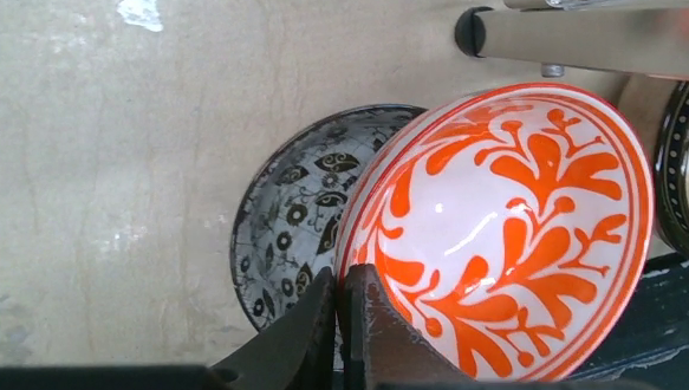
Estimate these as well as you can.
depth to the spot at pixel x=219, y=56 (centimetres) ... 22
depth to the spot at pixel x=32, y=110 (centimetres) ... 22
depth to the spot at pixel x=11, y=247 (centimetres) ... 23
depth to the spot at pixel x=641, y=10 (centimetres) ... 13
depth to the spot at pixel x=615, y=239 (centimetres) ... 18
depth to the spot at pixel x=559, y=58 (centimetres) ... 17
